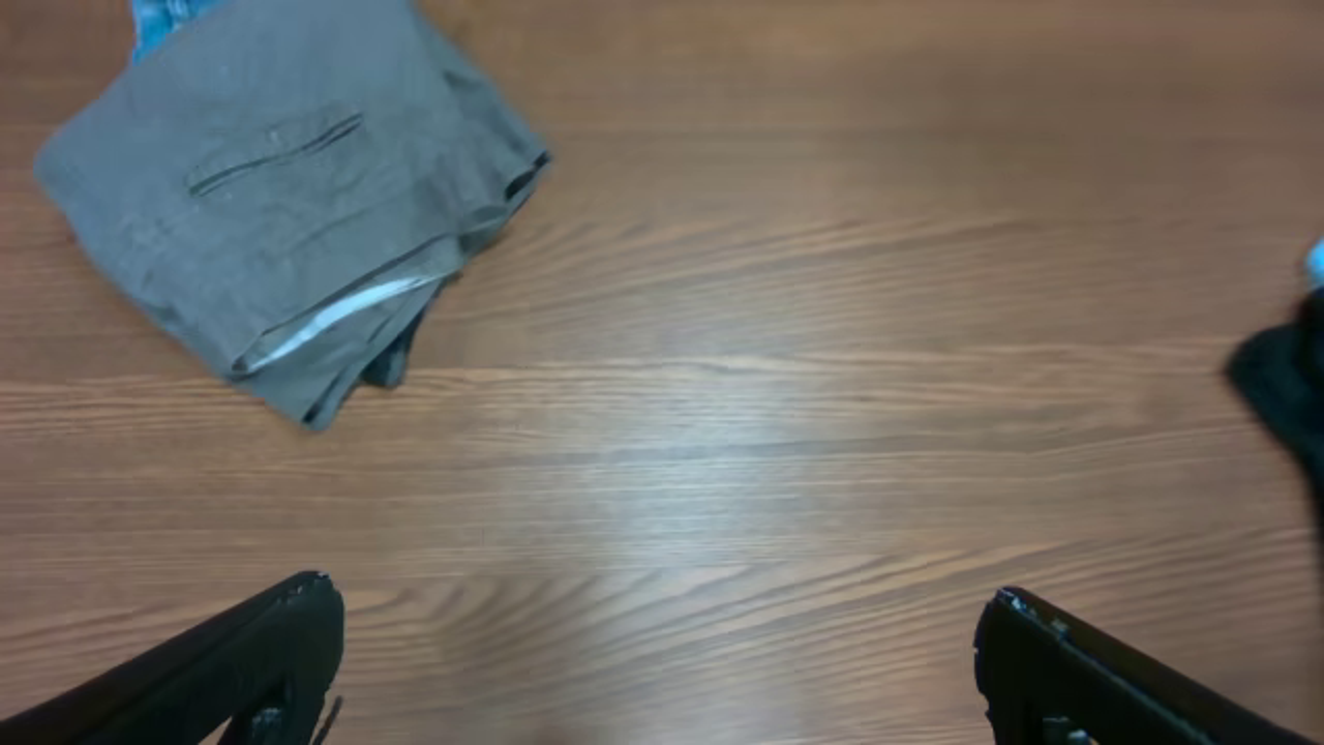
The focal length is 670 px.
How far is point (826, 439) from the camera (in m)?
0.535
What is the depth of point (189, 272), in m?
0.454
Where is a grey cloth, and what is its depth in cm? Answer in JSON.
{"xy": [301, 162], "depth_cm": 47.4}
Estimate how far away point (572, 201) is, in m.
0.569
